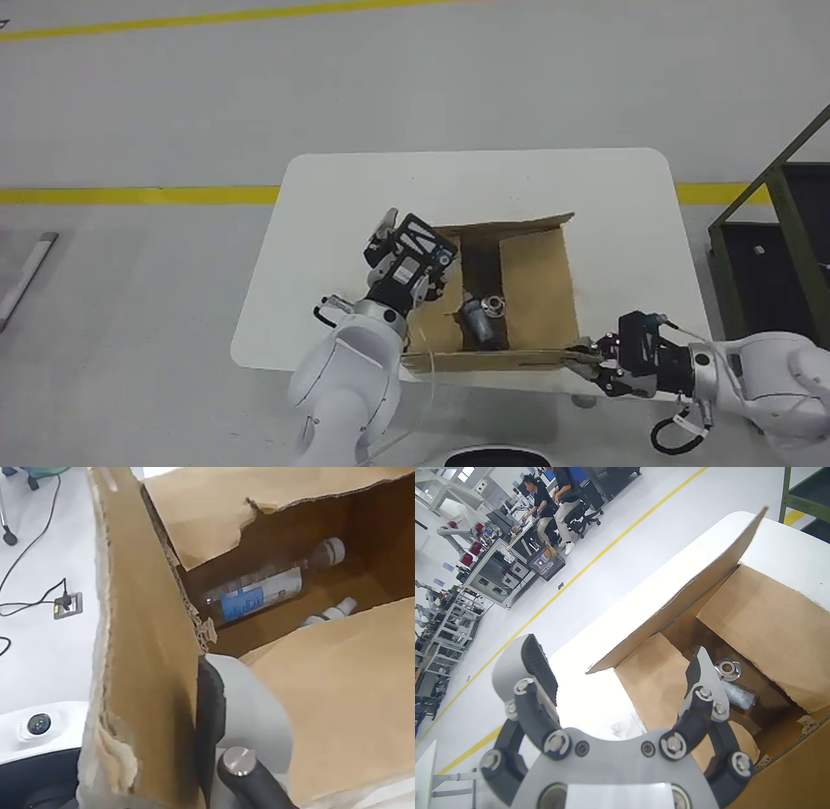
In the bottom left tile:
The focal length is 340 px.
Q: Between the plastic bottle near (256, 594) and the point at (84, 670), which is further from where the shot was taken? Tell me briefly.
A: Probably the point at (84, 670).
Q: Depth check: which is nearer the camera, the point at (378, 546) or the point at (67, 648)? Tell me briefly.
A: The point at (378, 546), it seems.
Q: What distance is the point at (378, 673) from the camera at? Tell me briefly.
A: About 18.3cm from the camera.
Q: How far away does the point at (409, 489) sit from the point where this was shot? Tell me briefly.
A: About 32.4cm.
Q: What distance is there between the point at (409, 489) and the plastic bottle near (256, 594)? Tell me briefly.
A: Just about 16.7cm.
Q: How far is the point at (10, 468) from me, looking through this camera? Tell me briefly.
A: Looks like 201.1cm.
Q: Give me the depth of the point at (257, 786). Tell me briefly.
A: Around 7.7cm.
